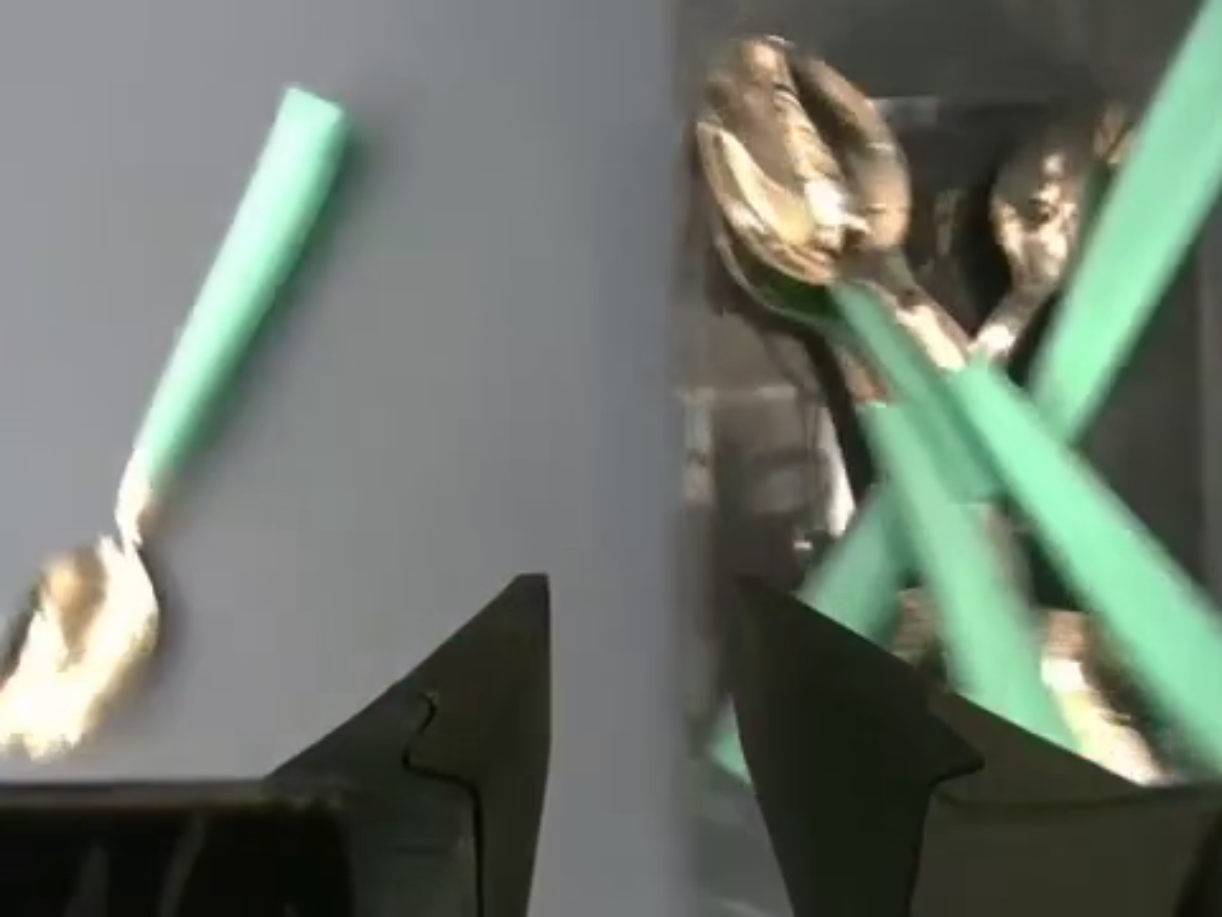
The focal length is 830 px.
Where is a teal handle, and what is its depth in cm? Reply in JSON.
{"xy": [296, 166], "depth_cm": 22.0}
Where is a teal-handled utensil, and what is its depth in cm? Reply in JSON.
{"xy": [77, 640], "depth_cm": 22.7}
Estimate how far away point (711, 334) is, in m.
0.218
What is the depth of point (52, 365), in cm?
24.2
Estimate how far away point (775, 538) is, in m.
0.215
